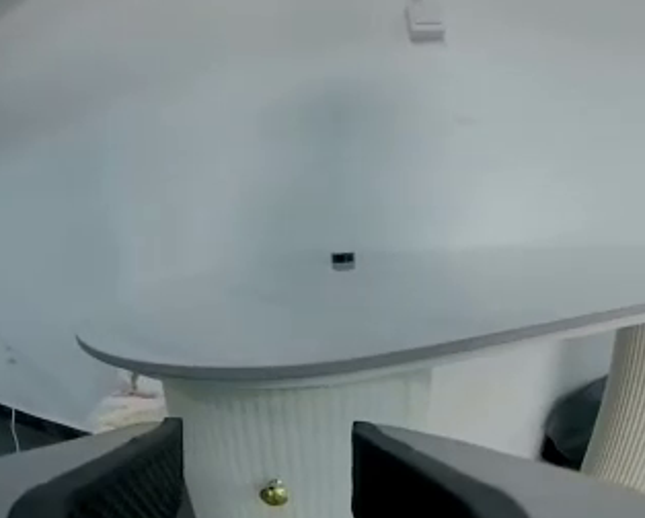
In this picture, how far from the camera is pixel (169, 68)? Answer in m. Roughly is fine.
0.75
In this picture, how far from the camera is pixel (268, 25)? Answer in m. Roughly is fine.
0.72
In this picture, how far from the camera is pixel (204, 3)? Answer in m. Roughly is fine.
0.72
